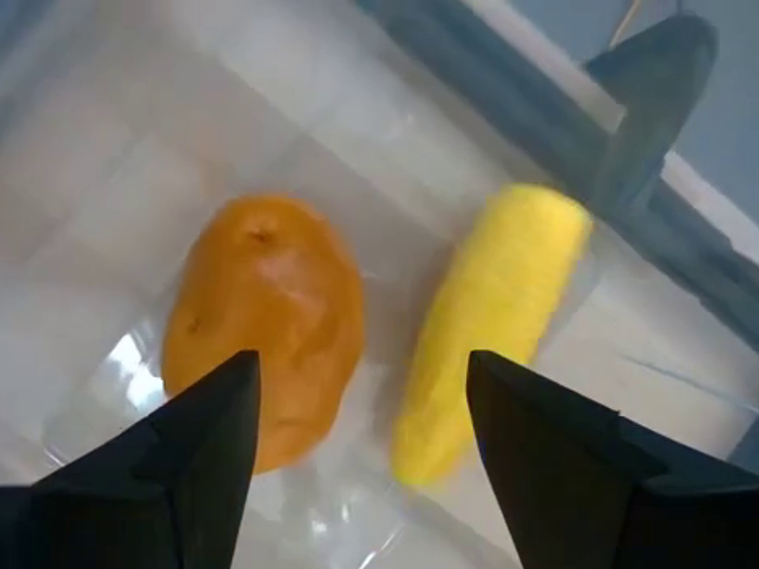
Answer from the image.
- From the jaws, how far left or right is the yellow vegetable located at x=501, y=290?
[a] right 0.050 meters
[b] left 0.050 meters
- [a]
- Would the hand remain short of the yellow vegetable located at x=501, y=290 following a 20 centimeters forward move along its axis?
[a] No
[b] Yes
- [a]
